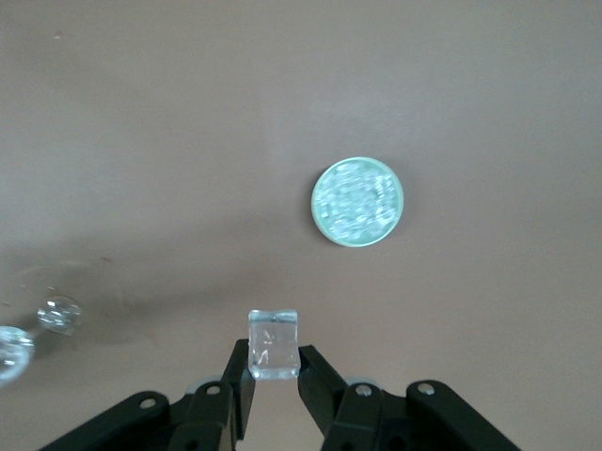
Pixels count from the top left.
| width of the ice seen at (275, 359) (inches) | 0.8 |
| the ice seen at (275, 359) camera range (inches) | 5.5 |
